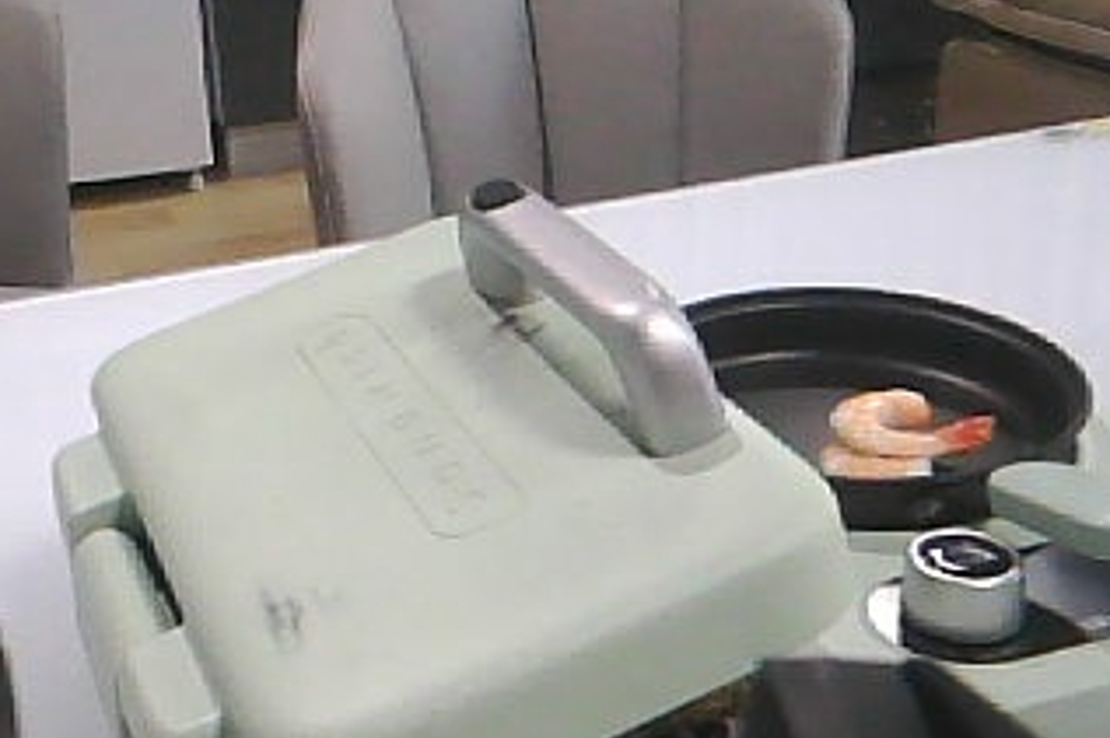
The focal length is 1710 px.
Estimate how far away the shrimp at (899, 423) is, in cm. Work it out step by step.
Actual size ≈ 5.6 cm
Edges: (831, 423), (992, 423)
Size in pixels = 992 - 831 = 161 px
Distance = focal length · actual size / size in pixels = 1710 · 5.6 / 161 = 59.5 cm
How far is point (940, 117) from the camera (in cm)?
201.0
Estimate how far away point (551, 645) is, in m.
0.415
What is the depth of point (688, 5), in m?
1.481
